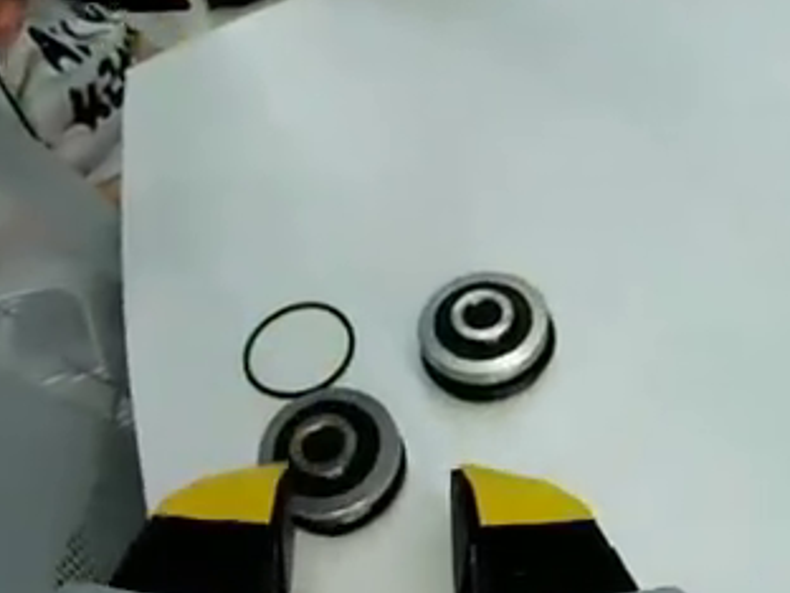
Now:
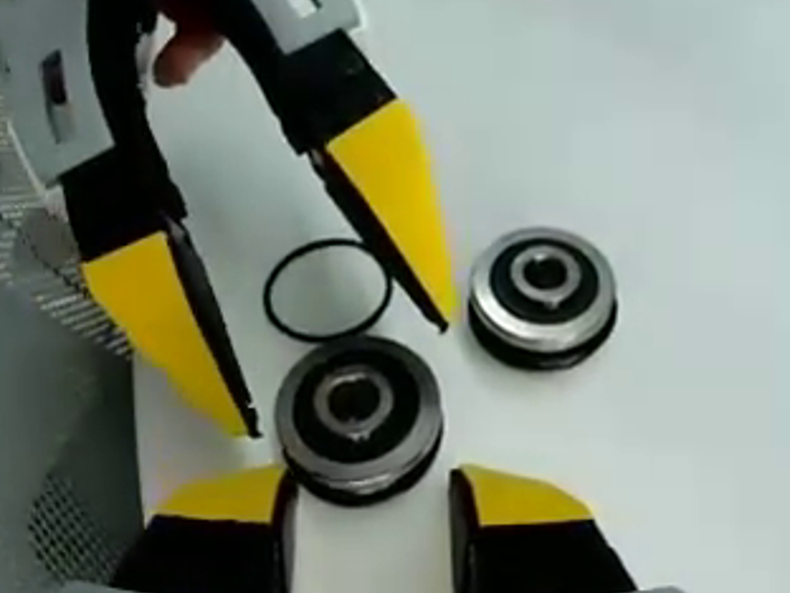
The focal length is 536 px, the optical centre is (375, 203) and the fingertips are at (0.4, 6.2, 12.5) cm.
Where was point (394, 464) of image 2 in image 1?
[365, 495]
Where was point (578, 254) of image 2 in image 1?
[512, 293]
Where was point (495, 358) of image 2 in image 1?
[448, 394]
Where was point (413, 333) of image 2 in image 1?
[373, 381]
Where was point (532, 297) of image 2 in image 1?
[473, 338]
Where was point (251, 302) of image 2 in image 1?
[233, 366]
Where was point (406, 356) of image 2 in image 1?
[367, 402]
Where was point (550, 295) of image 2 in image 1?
[489, 333]
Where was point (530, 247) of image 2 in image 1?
[467, 292]
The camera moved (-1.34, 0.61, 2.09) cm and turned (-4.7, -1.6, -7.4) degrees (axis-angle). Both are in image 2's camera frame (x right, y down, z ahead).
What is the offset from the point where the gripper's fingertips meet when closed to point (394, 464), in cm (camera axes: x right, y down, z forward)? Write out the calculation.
Match in image 1: (365, 495)
Lens distortion: too large to triangulate
Depth ≈ 11.3 cm
Right of the camera ≈ 0.5 cm
Down from the camera ≈ 6.0 cm
From the fingertips = (right, down, depth) - fingertips = (0.5, 6.0, 11.3) - (0.4, 6.2, 12.5) = (0.1, -0.2, -1.2) cm
Between the fingers? yes
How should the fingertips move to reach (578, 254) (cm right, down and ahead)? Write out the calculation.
Match in image 1: (512, 293)
Lens distortion: too large to triangulate
Depth ≈ 14.9 cm
Right of the camera ≈ 6.0 cm
Down from the camera ≈ 1.5 cm
From the fingertips = (right, down, depth) - fingertips = (6.0, 1.5, 14.9) - (0.4, 6.2, 12.5) = (5.6, -4.7, 2.4) cm
Between the fingers? no
